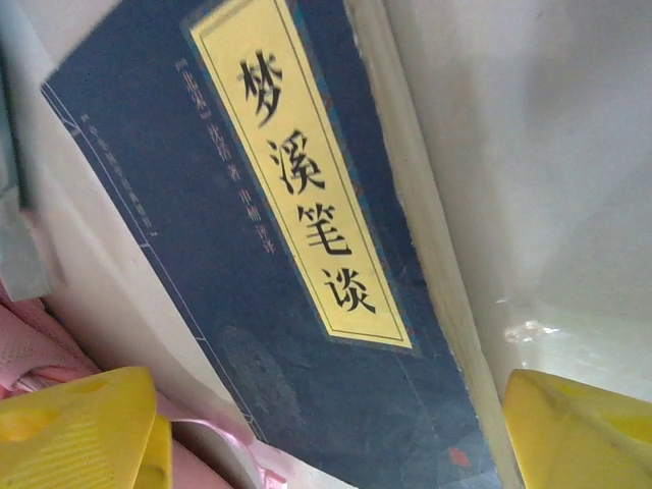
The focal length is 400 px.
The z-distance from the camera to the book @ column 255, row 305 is 5.5 inches.
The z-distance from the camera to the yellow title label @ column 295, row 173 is 3.9 inches.
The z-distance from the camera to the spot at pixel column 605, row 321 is 3.5 inches.
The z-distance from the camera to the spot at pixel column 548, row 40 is 2.7 inches.
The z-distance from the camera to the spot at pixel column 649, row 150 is 2.7 inches.
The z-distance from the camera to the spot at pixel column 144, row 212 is 5.8 inches.
